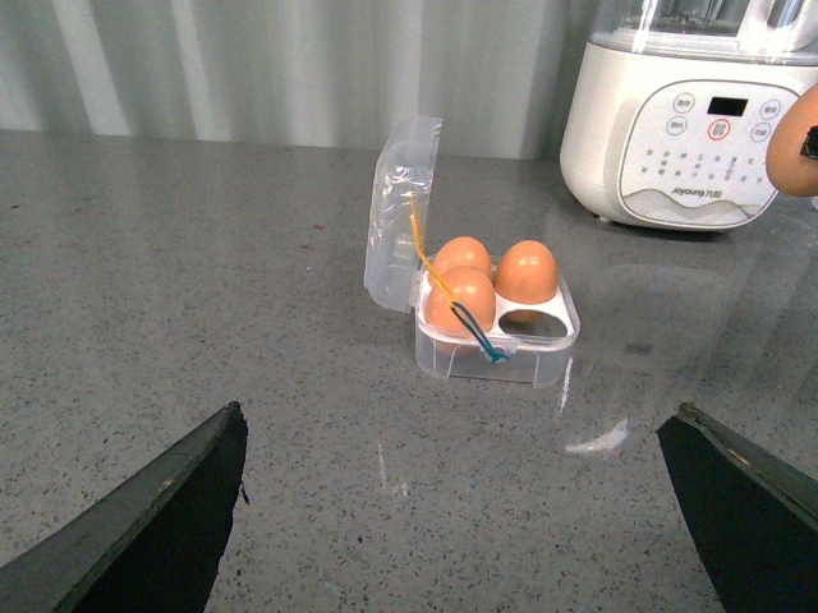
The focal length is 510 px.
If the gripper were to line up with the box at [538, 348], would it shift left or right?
right
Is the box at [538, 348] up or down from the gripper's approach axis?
down
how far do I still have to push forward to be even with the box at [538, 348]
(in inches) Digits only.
7
